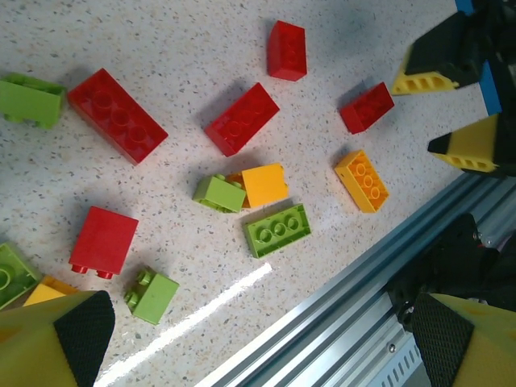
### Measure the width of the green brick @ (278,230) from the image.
3.3 centimeters

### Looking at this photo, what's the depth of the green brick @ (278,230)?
29.7 centimeters

